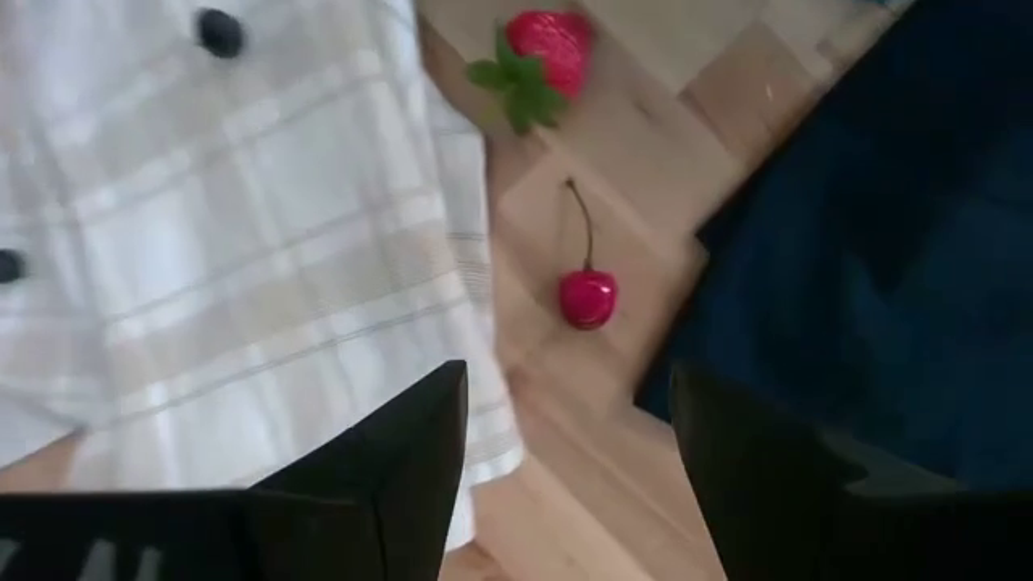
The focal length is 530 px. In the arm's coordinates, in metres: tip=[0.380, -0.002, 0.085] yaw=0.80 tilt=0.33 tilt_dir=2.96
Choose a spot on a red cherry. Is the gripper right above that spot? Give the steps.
Red cherry: at (586, 284)
Spot straight below the gripper: (598, 325)
Gap right in the picture ≈ -0.005 m
Gap up in the picture ≈ 0.015 m
Picture right, in the arm's axes = (cos(yaw), sin(yaw)) = (cos(0.80), sin(0.80)) = (0.697, 0.717)
Picture up, in the arm's axes = (-sin(yaw), cos(yaw)) = (-0.717, 0.697)
Move = gap right × picture right + gap up × picture up = -0.005 × (0.697, 0.717) + 0.015 × (-0.717, 0.697) = (-0.014, 0.007) m
Goal = tip + move = (0.380, -0.002) + (-0.014, 0.007) = (0.366, 0.005) m
Distance to move = √((-0.014)² + 0.007²) = 0.016 m
Lined up (within 0.02 m)? 0.016 < 0.02, so yes
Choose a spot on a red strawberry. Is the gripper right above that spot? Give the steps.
Red strawberry: at (551, 34)
Spot straight below the gripper: (598, 325)
Gap right in the picture ≈ -0.015 m
Gap up in the picture ≈ 0.094 m
Picture right, in the arm's axes = (cos(yaw), sin(yaw)) = (cos(0.80), sin(0.80)) = (0.697, 0.717)
Picture up, in the arm's axes = (-sin(yaw), cos(yaw)) = (-0.717, 0.697)
Move = gap right × picture right + gap up × picture up = -0.015 × (0.697, 0.717) + 0.094 × (-0.717, 0.697) = (-0.078, 0.055) m
Goal = tip + move = (0.380, -0.002) + (-0.078, 0.055) = (0.302, 0.053) m
Distance to move = √((-0.078)² + 0.055²) = 0.095 m
Lined up (within 0.02 m)? 0.095 ≥ 0.02, so no
